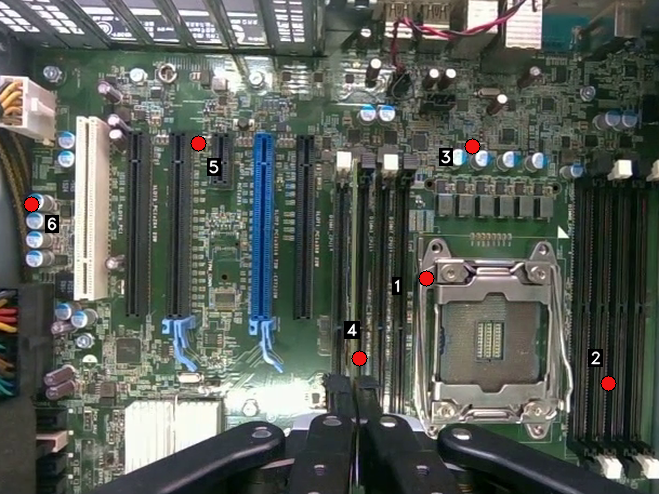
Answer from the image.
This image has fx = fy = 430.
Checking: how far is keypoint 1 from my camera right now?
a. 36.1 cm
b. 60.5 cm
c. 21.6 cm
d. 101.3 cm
c. 21.6 cm
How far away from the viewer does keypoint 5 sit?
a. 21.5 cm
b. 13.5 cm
a. 21.5 cm
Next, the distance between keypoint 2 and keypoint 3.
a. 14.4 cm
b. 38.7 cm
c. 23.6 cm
a. 14.4 cm
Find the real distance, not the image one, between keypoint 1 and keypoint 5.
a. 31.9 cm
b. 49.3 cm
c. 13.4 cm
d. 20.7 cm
c. 13.4 cm
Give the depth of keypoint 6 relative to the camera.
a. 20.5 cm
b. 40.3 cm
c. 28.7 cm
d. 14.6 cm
a. 20.5 cm
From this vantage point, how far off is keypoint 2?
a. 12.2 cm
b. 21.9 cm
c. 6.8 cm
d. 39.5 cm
b. 21.9 cm
